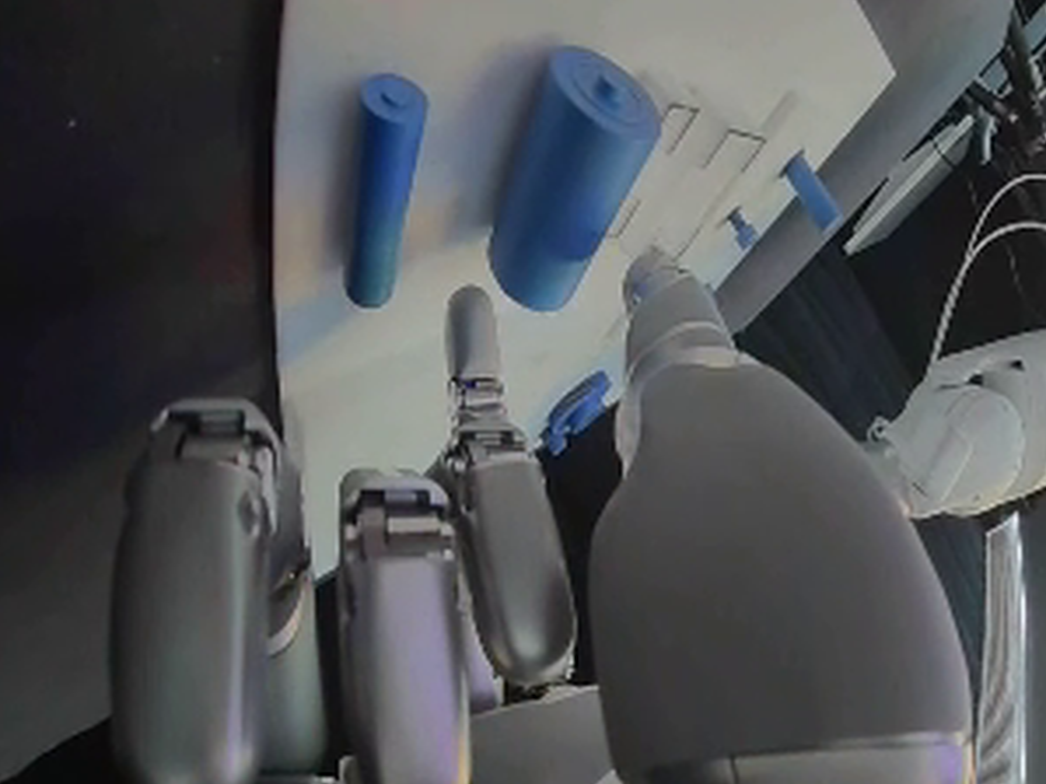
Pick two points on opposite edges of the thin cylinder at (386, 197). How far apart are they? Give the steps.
Physical size ≈ 4.9 cm
Edge pixels: (379, 307), (394, 73)
Size in the image = √((394 - 379)² + (307 - 73)²) = 234 px
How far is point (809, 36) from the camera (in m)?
0.170
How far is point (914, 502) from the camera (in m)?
0.308
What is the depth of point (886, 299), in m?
2.306
